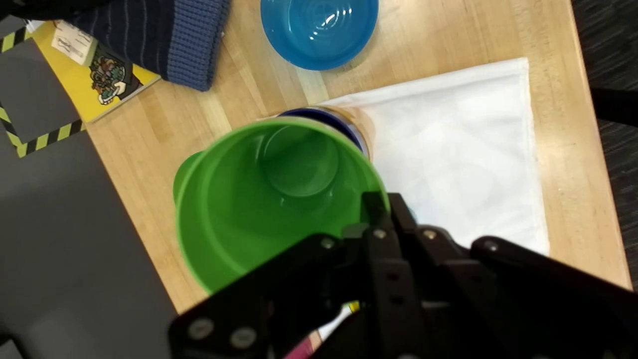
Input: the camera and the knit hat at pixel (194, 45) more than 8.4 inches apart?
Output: yes
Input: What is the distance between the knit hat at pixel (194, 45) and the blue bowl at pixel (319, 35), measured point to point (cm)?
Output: 14.4 centimeters
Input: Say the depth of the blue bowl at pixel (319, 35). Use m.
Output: 0.420 meters
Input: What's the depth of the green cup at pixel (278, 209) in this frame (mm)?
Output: 262 millimeters
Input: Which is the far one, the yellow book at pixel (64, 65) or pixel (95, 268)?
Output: pixel (95, 268)
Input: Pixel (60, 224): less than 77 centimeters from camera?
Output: no
